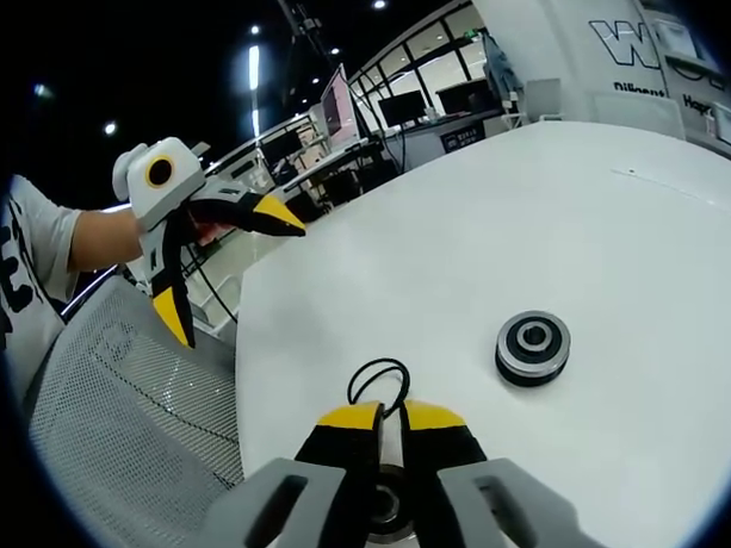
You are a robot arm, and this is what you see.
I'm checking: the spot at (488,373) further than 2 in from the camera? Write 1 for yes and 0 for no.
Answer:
1
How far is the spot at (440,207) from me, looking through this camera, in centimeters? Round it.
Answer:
33 cm
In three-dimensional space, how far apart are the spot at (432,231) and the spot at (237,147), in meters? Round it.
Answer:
5.33 m
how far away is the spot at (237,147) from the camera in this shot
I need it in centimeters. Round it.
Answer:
415 cm
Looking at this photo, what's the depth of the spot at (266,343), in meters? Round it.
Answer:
0.25 m
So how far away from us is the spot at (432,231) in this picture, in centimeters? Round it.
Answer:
29 cm
